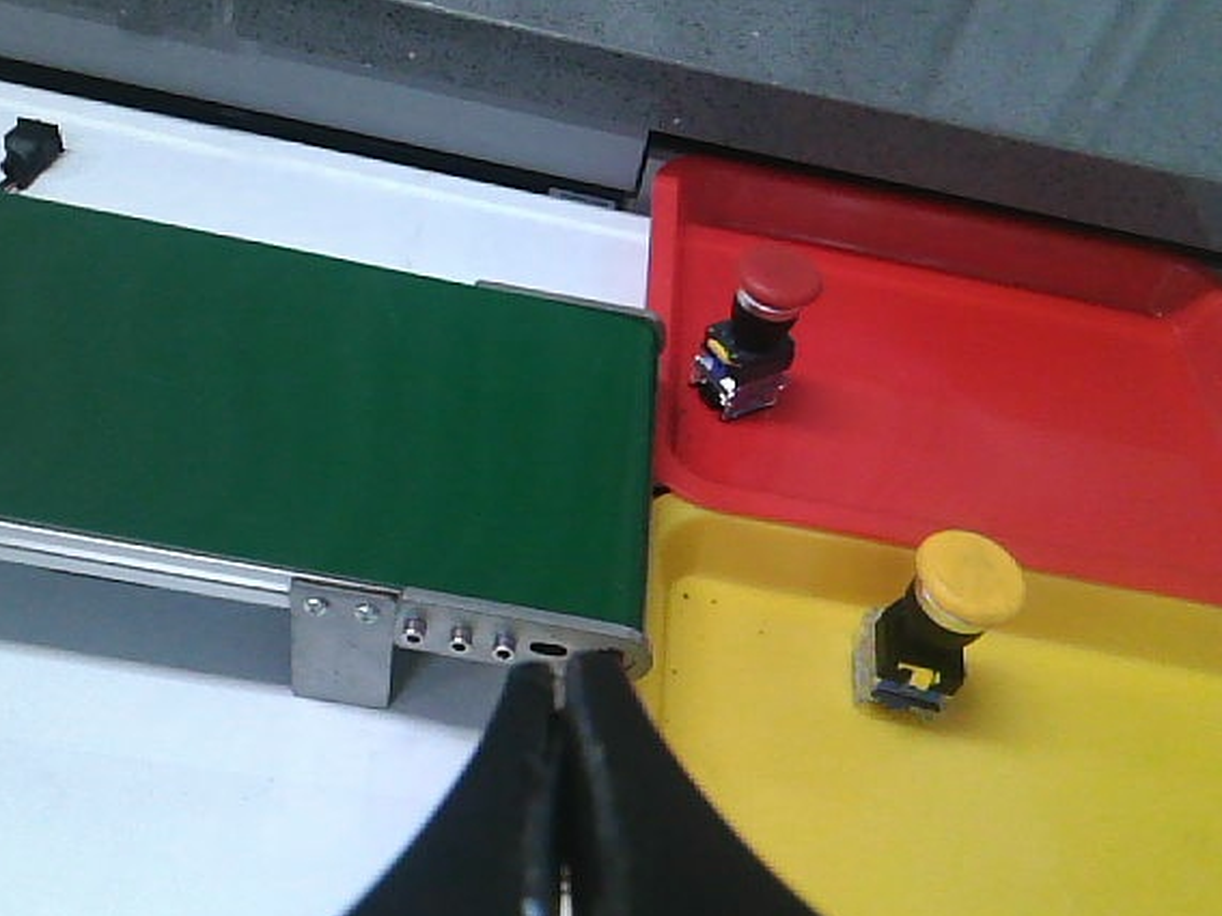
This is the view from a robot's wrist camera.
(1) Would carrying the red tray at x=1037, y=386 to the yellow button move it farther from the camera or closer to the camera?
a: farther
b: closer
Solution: b
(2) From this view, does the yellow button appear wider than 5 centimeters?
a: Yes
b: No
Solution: b
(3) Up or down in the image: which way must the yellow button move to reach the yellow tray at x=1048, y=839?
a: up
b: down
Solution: b
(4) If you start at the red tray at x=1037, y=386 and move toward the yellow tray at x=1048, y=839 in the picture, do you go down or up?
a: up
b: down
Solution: b
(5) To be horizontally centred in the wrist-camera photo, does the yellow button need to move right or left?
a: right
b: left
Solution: b
